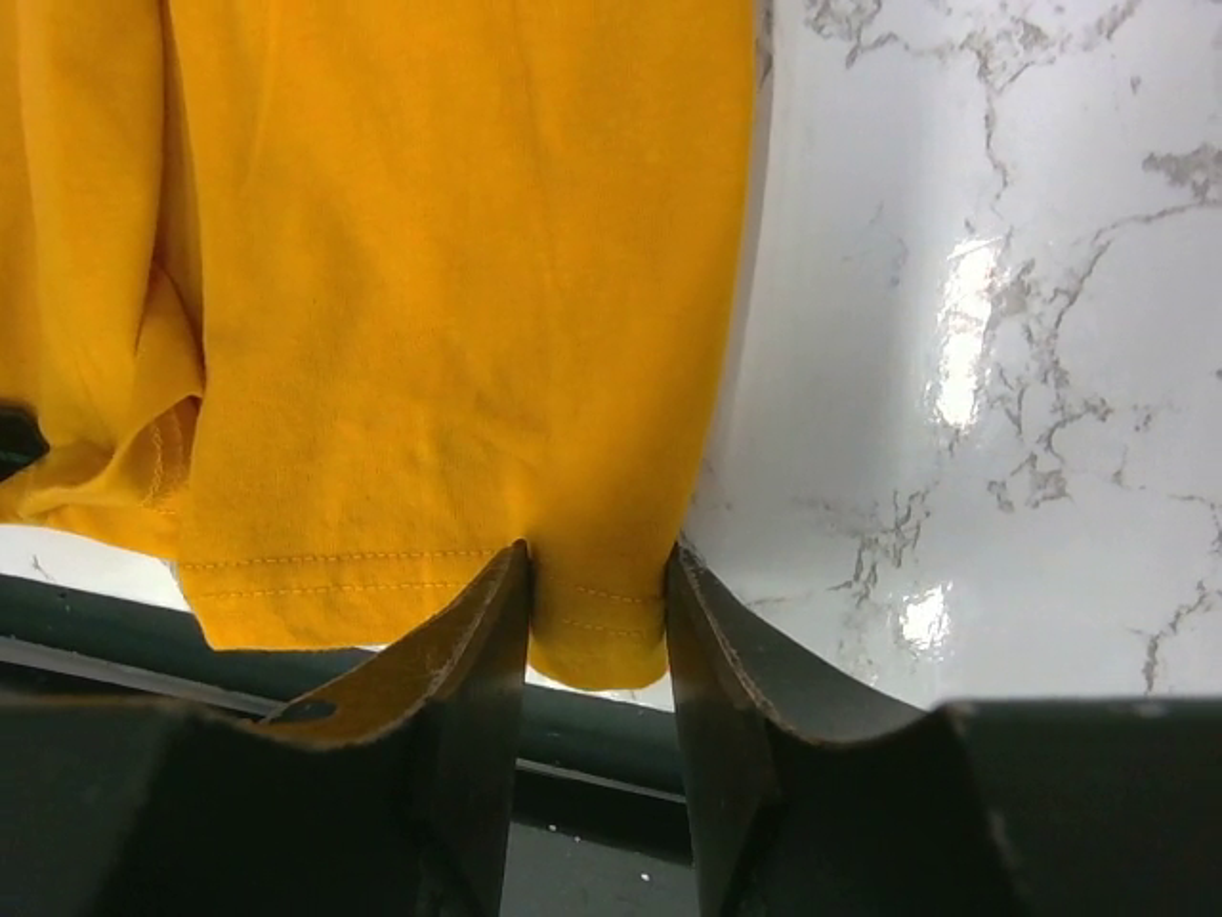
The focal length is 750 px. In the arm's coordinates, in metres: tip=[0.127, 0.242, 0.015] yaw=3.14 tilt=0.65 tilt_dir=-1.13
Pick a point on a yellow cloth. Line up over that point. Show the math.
Yellow cloth: at (367, 277)
Going straight down, the gripper lands at: (597, 564)
Error right in the image ≈ -0.046 m
Error up in the image ≈ 0.055 m
Image right, in the arm's axes = (cos(yaw), sin(yaw)) = (cos(3.14), sin(3.14)) = (-1.000, 0.002)
Image up, in the arm's axes = (-sin(yaw), cos(yaw)) = (-0.002, -1.000)
Move = error right · image right + error up · image up = -0.046 · (-1.000, 0.002) + 0.055 · (-0.002, -1.000) = (0.046, -0.055) m
Goal = tip + move = (0.127, 0.242) + (0.046, -0.055) = (0.173, 0.187) m
Distance to move = √(0.046² + (-0.055)²) = 0.072 m
Lined up to begin with (within 0.02 m)? 0.072 ≥ 0.02, so no
